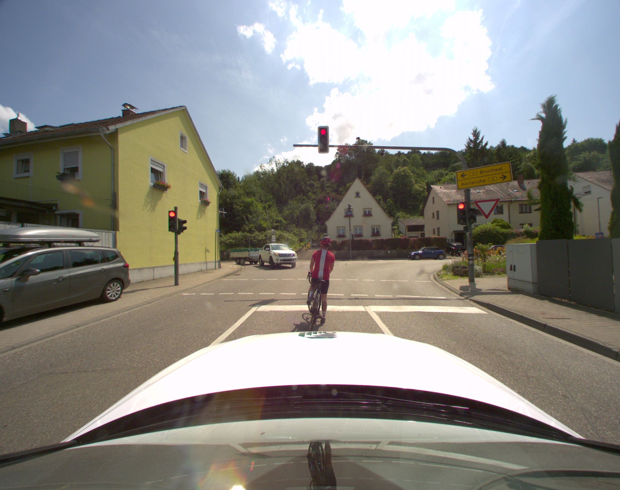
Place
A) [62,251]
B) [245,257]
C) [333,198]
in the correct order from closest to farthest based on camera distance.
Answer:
1. [62,251]
2. [245,257]
3. [333,198]

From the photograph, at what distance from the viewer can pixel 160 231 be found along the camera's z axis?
11587 millimetres

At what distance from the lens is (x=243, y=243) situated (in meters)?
33.3

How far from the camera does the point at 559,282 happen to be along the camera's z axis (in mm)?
5572

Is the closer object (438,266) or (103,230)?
(103,230)

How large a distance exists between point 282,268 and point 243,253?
7191 mm

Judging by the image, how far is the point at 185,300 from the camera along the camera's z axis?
7113 mm

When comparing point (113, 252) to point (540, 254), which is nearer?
point (540, 254)

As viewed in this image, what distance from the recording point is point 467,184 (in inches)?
359

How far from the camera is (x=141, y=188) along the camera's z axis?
1053cm

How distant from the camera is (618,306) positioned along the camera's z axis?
439 cm

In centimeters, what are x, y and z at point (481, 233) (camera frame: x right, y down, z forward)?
(2076, -122, 2885)

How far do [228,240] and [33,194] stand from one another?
24914 millimetres

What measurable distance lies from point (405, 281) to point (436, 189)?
3346 centimetres

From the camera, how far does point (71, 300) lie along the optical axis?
5.73 m

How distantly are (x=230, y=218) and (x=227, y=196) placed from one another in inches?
172

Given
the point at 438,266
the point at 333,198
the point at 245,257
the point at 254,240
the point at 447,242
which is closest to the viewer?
the point at 438,266

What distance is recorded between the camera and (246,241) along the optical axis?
111ft

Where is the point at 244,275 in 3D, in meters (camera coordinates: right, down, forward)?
(-3.80, 1.74, 12.64)

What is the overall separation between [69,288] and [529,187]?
538 inches

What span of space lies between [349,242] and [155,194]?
22.0 meters

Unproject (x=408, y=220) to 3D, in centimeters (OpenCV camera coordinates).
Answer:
(2129, -523, 5266)
